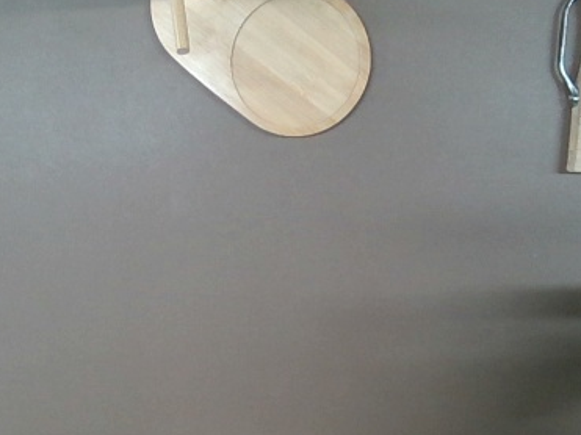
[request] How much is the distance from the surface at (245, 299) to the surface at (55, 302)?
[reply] Approximately 19.6 cm.
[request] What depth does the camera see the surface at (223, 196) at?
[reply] Approximately 59.8 cm.
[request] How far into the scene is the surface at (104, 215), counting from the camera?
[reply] Approximately 59.7 cm.
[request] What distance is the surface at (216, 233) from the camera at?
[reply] Approximately 60.1 cm.
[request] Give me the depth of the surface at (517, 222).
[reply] Approximately 60.7 cm.
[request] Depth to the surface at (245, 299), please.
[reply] Approximately 60.8 cm.
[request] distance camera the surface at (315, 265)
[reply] Approximately 60.7 cm.
